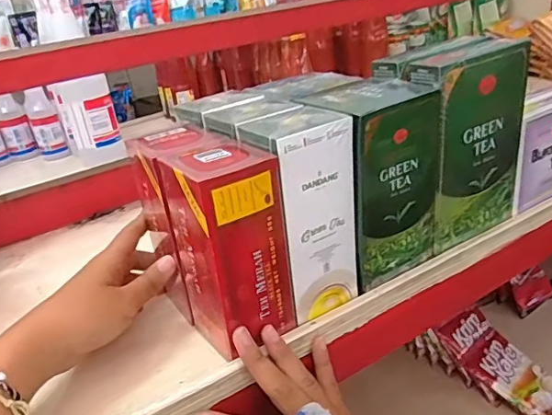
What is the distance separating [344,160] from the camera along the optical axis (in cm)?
36.0

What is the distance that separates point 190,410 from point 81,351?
0.082 metres

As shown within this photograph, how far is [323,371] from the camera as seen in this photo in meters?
0.370

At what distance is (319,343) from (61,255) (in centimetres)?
32.5

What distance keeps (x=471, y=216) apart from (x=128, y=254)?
0.292 meters

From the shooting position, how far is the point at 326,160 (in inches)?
13.74

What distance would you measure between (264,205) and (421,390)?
647 mm

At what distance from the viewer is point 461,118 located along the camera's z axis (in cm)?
41.3

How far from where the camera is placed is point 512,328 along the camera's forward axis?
99.5cm

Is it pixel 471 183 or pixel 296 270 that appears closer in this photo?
pixel 296 270

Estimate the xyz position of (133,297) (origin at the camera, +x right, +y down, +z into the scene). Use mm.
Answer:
(-102, 66, 364)

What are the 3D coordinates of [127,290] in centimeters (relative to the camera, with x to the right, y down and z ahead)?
(-10.7, 6.0, 36.4)

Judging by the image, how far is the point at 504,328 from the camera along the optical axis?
3.292ft

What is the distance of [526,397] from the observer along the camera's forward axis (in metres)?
0.766

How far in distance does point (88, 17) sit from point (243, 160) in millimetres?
1526

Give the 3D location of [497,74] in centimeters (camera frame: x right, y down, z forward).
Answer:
(17.1, -10.1, 42.0)

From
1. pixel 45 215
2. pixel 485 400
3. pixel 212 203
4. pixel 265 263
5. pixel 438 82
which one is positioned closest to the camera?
pixel 212 203

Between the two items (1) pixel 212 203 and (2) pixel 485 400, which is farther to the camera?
(2) pixel 485 400

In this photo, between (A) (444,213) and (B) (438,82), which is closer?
(B) (438,82)

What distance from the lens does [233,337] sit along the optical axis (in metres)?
0.334

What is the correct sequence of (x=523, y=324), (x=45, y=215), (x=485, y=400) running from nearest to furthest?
(x=45, y=215), (x=485, y=400), (x=523, y=324)

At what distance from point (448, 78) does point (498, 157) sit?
0.100m

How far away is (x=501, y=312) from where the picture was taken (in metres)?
1.018
